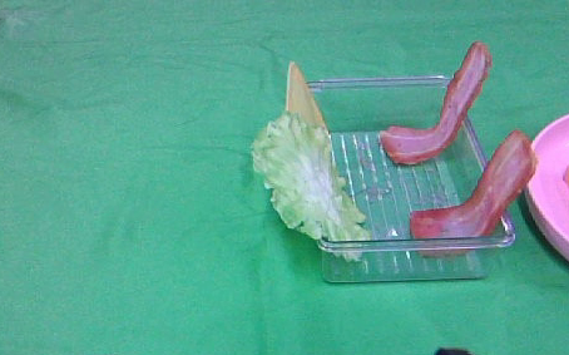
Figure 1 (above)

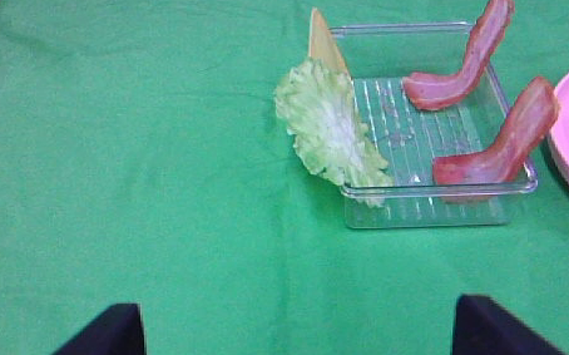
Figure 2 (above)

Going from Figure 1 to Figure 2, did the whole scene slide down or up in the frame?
up

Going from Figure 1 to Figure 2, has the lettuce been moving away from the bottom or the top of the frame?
the bottom

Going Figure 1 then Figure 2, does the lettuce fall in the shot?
no

